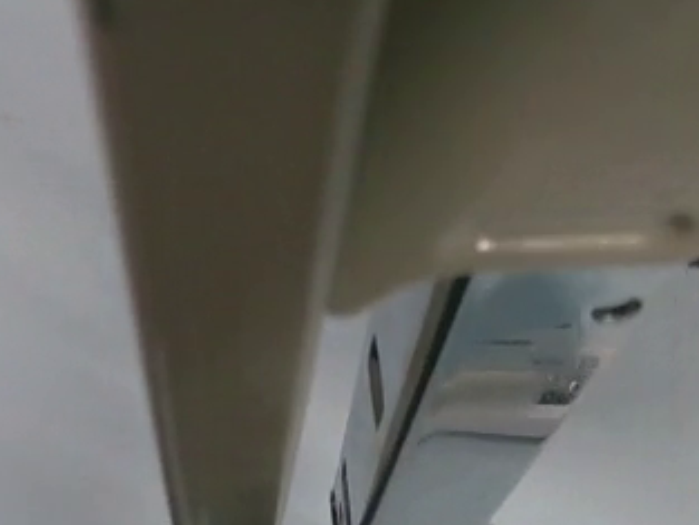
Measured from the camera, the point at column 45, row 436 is 19.7 centimeters away.
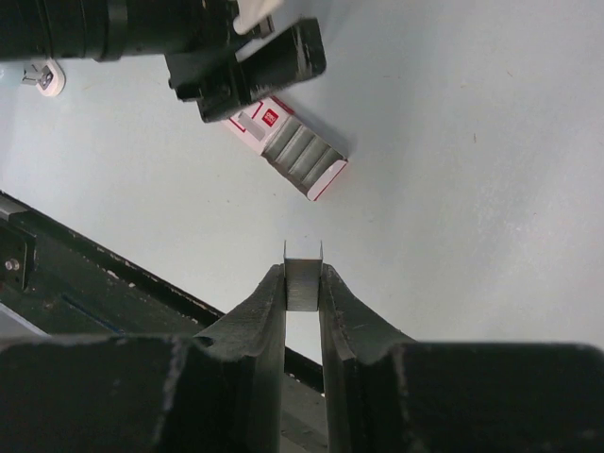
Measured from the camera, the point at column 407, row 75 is 23.8 centimeters away.
